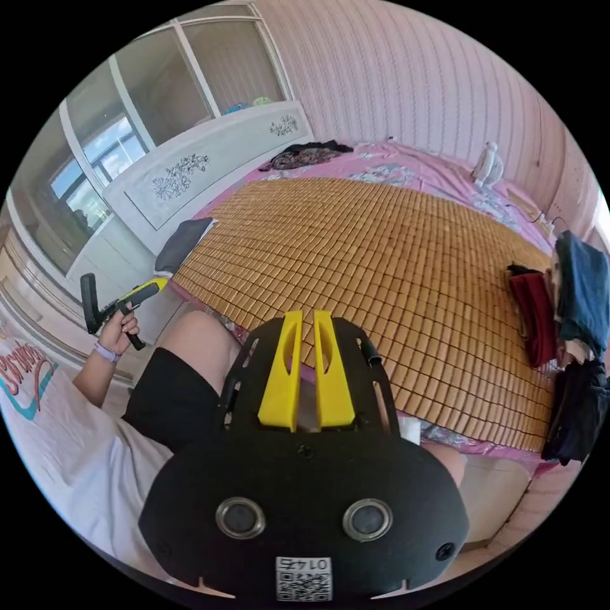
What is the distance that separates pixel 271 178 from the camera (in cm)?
145.0

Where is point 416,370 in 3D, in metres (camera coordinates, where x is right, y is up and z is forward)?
(0.327, -0.178, 0.444)

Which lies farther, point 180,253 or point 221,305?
point 180,253

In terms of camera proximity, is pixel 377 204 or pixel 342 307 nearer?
pixel 342 307

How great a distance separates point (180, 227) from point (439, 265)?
5.663ft

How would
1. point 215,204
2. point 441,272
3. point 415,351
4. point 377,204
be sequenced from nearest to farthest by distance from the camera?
point 415,351 → point 441,272 → point 377,204 → point 215,204

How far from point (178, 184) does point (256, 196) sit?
0.80 m

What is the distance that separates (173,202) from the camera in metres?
1.21

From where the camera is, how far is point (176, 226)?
1339 mm

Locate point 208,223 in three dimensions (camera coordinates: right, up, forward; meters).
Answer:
(-0.713, 0.635, 1.116)

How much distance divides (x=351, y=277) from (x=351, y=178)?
101.8cm

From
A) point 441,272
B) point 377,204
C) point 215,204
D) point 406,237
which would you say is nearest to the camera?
point 441,272

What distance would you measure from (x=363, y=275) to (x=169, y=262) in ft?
4.03

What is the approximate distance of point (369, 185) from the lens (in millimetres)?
1015

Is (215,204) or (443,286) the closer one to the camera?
(443,286)

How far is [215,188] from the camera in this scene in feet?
4.79

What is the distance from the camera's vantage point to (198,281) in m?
0.87

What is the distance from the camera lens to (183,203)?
129.1 centimetres

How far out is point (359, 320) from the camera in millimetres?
562

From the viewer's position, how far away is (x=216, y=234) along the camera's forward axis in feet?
3.56

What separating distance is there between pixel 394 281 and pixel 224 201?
1.63 metres

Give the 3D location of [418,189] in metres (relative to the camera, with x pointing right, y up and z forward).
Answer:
(0.776, 0.817, 0.906)

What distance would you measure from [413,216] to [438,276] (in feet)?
1.37
